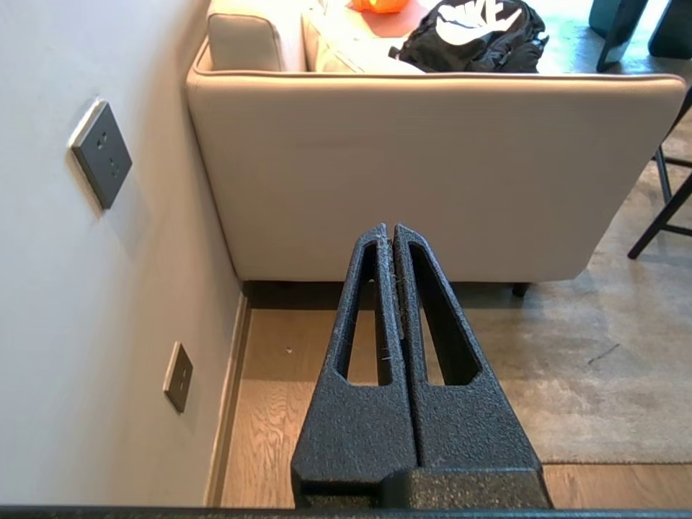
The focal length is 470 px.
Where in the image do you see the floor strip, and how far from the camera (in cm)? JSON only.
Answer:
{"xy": [293, 403], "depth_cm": 110.0}

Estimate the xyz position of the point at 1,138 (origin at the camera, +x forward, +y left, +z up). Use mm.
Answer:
(358, 261, 92)

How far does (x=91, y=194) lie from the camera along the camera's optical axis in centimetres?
48.7

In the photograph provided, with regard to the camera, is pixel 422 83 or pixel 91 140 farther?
pixel 422 83

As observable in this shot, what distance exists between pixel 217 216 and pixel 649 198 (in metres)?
1.407

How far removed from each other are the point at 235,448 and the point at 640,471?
0.883 meters

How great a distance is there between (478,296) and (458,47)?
0.636 metres

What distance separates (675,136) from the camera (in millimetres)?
1782

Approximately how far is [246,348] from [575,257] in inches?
32.41

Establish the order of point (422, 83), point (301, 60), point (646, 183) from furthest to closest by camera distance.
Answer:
point (646, 183) → point (301, 60) → point (422, 83)

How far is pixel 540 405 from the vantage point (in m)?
1.090

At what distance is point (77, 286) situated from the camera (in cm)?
45.9

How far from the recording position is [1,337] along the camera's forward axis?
35.7 cm

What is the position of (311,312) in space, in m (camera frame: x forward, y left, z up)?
(1.263, 0.092, -0.143)

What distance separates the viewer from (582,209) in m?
0.962

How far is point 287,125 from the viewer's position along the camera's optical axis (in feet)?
2.659

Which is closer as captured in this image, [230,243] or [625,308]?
[230,243]

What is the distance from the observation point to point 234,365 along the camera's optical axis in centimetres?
110.0
